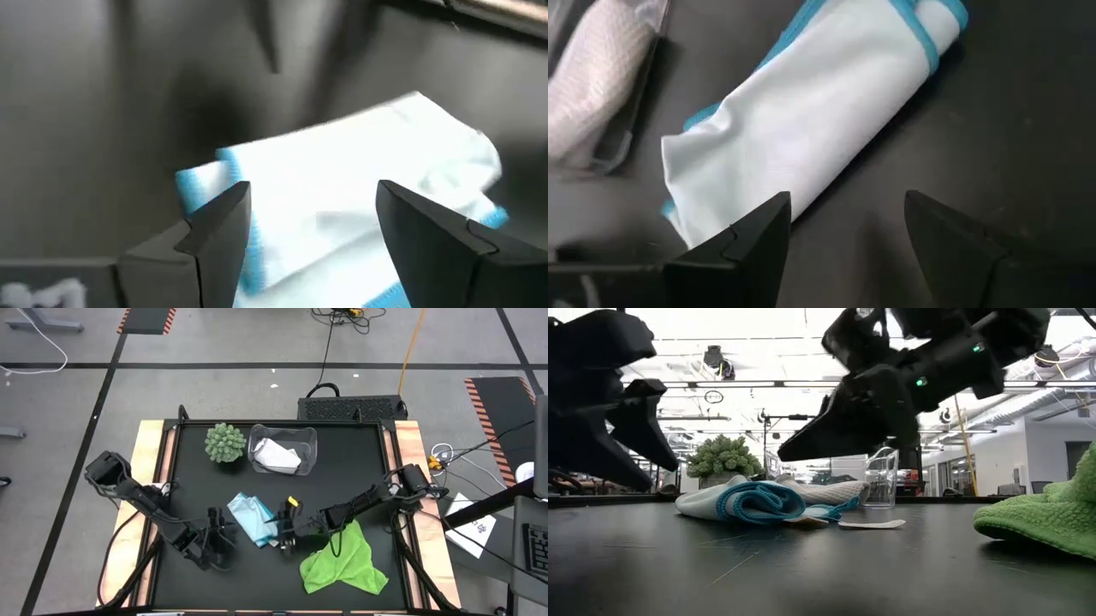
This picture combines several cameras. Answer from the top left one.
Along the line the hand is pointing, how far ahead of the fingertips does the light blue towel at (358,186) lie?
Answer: 0.057 m.
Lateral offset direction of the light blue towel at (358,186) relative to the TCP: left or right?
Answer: Right.
